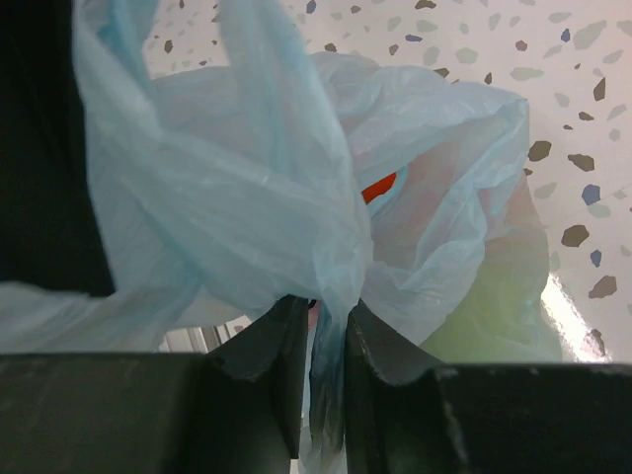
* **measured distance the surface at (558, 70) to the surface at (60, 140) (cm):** 35
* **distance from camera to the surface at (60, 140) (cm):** 8
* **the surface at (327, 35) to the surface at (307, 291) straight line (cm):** 36
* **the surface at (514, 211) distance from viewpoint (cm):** 30
